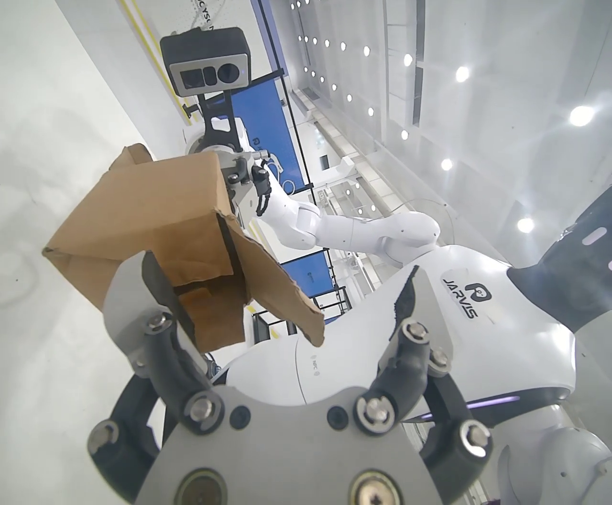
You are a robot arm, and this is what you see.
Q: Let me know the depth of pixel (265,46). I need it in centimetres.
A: 224.8
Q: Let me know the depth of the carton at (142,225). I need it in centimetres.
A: 10.1
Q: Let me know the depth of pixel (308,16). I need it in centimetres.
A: 514.5
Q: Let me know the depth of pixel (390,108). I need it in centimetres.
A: 466.4
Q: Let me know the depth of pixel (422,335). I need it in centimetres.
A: 7.8
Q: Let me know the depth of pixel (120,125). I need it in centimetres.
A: 45.3
